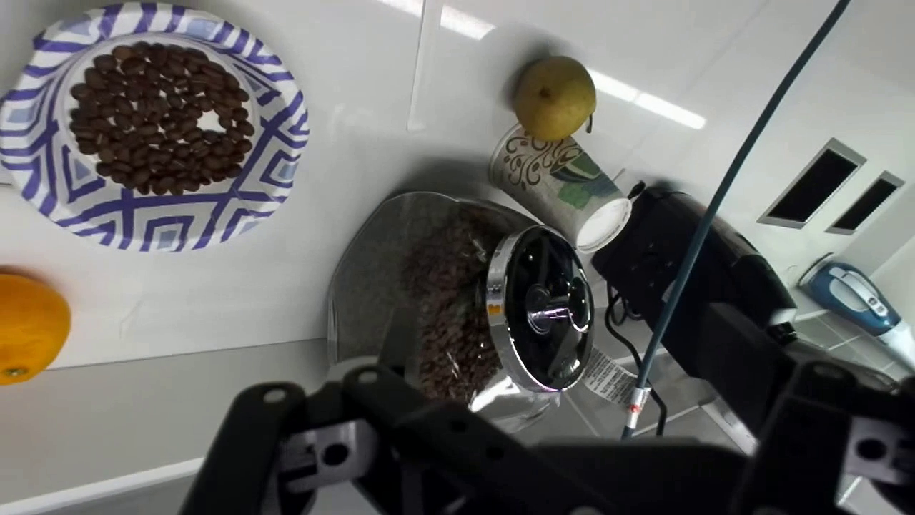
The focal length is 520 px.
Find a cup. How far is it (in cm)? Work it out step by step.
Pixel: (545, 172)
Edge pixels: (503, 138), (621, 229)
Apparent size = sqrt((621 - 503)^2 + (229 - 138)^2) = 149 px
Real size: about 13.2 cm
Depth = focal length * real size / apparent size = 520 * 13.2 / 149 = 46.1 cm
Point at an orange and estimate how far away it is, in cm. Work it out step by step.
Pixel: (33, 305)
Edge pixels: (35, 281), (35, 375)
Apparent size = 375 - 281 = 94 px
Real size: about 5.5 cm
Depth = focal length * real size / apparent size = 520 * 5.5 / 94 = 30.4 cm
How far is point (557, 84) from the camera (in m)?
0.40
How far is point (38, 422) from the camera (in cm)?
35.2
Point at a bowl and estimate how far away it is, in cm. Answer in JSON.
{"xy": [129, 220], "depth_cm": 31.3}
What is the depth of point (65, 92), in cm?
27.2
